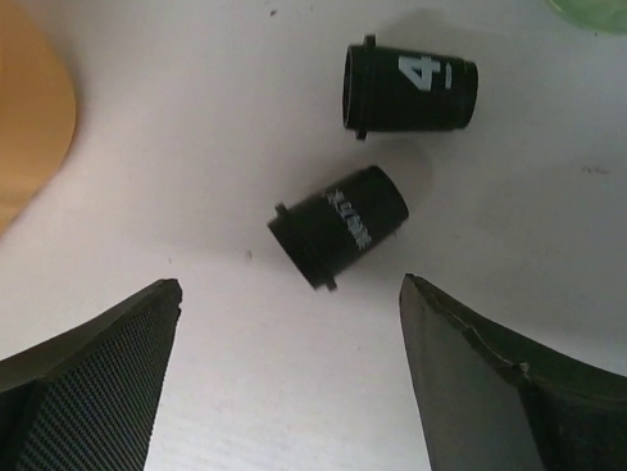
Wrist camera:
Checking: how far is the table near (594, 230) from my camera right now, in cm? Estimated at 18.1cm.
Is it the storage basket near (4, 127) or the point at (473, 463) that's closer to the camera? Closer: the point at (473, 463)
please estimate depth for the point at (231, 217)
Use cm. Somewhere near 20.5cm.
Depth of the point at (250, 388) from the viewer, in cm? About 20.0cm.
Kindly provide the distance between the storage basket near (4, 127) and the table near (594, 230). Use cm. My estimate is 20.9cm.
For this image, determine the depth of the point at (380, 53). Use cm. Roughly 16.8cm.
